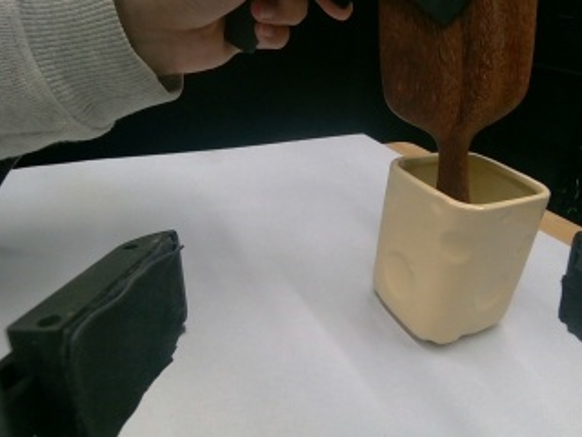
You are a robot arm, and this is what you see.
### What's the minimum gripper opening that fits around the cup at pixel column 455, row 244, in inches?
4in

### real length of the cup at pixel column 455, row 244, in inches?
5in

